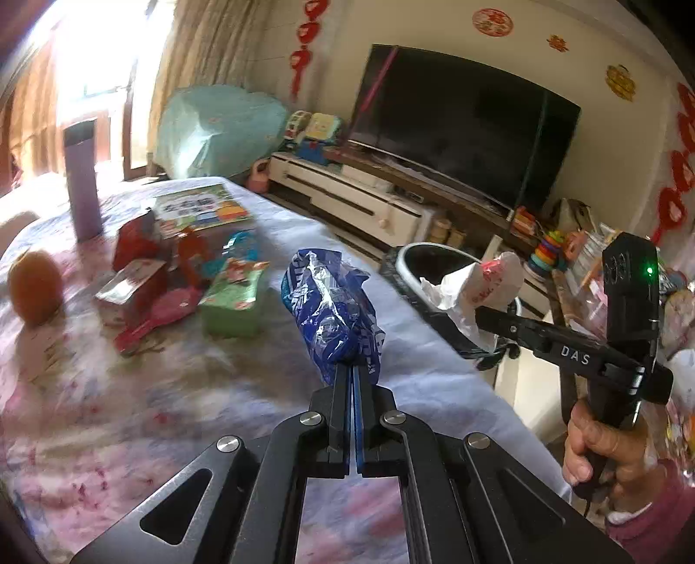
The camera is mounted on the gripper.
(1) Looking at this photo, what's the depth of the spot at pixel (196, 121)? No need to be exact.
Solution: 122 centimetres
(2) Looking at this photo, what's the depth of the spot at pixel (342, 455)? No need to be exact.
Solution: 7 centimetres
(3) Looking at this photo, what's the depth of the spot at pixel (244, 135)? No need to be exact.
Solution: 136 centimetres
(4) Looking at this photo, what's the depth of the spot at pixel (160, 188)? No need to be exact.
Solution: 45 centimetres
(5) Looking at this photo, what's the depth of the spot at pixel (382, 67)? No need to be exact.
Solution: 107 centimetres
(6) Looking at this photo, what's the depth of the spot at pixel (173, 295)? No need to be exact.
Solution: 25 centimetres
